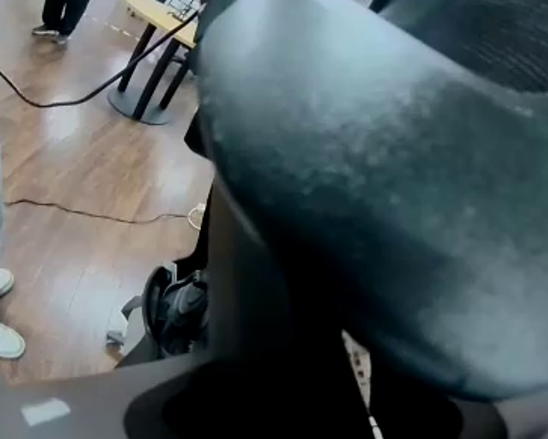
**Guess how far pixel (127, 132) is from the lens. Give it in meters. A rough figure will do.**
1.6

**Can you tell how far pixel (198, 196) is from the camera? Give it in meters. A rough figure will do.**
1.7

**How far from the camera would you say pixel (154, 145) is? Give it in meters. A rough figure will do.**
1.7

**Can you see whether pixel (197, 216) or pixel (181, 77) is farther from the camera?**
pixel (181, 77)

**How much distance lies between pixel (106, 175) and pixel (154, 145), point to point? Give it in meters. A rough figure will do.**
0.5

